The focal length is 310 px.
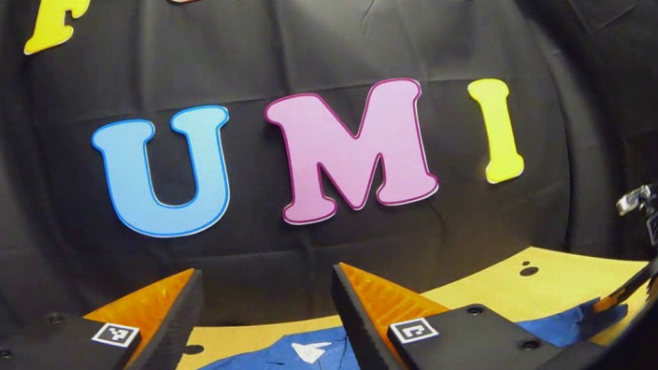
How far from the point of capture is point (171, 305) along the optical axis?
0.098 metres

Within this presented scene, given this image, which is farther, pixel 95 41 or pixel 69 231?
pixel 69 231

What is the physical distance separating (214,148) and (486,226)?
76.7 centimetres

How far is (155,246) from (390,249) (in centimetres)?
57.8

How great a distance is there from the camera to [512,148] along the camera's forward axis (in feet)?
2.458

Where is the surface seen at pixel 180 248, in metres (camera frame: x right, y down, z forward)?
(-0.344, 0.185, 0.644)

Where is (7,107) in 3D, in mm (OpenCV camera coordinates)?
(-871, -198, 433)

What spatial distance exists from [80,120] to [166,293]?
27.81 inches

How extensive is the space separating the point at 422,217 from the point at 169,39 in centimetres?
79.7

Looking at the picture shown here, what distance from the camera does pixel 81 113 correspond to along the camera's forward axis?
521 millimetres

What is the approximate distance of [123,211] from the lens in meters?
0.588

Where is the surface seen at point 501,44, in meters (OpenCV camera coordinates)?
(0.554, -0.433, 0.703)

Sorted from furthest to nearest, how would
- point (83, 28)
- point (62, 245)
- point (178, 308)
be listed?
1. point (62, 245)
2. point (83, 28)
3. point (178, 308)

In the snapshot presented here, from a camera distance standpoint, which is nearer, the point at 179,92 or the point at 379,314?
the point at 379,314

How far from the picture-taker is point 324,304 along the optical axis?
75.3 cm

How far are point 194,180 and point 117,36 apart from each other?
1.541 ft

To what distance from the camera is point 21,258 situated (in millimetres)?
462

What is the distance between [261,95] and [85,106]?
447 millimetres

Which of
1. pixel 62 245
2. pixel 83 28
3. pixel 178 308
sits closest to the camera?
pixel 178 308

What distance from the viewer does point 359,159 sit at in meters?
0.667

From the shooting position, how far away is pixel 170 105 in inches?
22.68

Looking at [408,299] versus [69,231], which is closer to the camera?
[408,299]

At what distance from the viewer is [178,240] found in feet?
2.092
